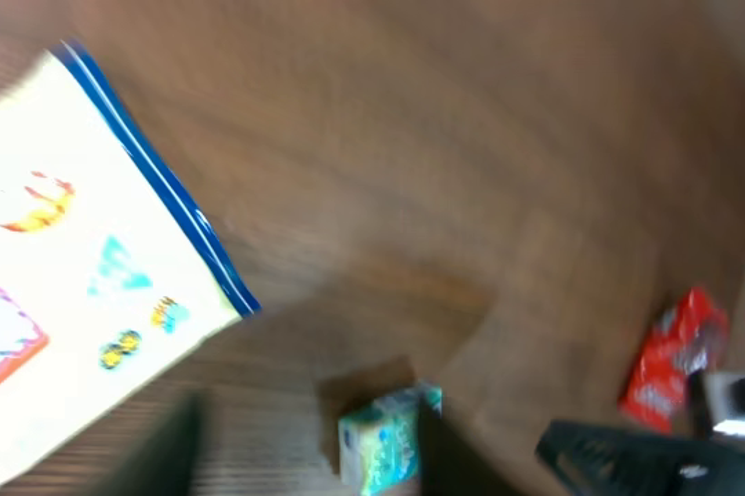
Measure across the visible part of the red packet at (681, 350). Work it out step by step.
True size: about 15.6 cm
Edge pixels: (634, 417), (713, 305)
Size in the image = sqrt((713 - 634)^2 + (417 - 305)^2) = 137 px
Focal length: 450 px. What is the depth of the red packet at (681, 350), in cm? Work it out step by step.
Distance = focal length * true size / size in the image = 450 * 15.6 / 137 = 51.2 cm
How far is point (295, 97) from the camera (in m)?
0.25
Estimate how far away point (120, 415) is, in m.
0.22
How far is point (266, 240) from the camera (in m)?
0.25
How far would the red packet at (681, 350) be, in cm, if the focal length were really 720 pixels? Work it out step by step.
Distance = focal length * true size / size in the image = 720 * 15.6 / 137 = 82.0 cm
